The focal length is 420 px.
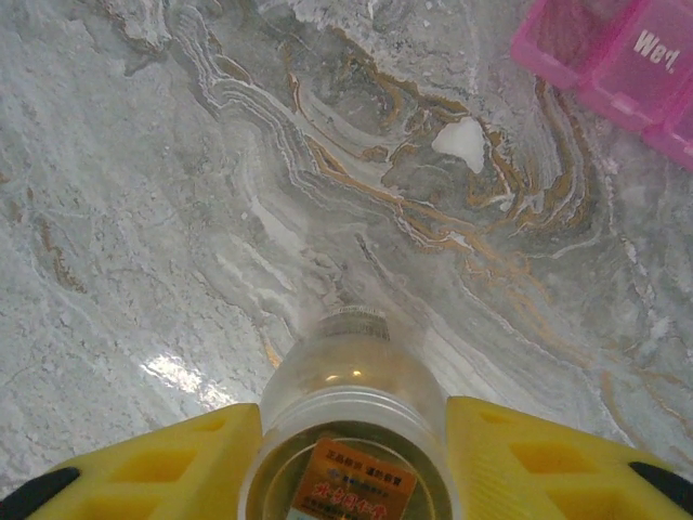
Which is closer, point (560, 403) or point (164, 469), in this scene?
point (164, 469)

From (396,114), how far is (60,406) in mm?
181

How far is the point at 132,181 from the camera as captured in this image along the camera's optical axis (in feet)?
0.552

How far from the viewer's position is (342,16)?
16.2 centimetres

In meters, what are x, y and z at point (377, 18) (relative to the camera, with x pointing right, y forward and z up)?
(0.011, 0.162, 0.093)

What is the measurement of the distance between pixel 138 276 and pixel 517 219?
15.2 centimetres

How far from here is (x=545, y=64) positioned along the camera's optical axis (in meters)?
0.147

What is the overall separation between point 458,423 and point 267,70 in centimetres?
14.3

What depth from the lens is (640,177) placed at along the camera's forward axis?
16.0cm

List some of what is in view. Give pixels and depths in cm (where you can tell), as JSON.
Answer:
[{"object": "white pill", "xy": [459, 143], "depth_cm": 16.2}, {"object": "clear amber-tinted vial", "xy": [351, 378]}, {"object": "pink pill case", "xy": [617, 53], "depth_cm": 13.8}]

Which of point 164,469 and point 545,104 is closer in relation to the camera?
point 164,469

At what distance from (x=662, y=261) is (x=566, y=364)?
2.11 inches

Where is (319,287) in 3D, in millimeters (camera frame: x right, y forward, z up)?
(-11, 167, -11)

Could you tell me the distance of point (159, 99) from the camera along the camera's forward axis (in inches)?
6.55

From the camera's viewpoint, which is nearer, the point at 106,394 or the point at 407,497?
the point at 407,497

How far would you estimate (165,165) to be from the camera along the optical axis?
16.7 cm

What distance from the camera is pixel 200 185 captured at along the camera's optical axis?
167 mm

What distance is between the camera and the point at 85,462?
0.066 metres
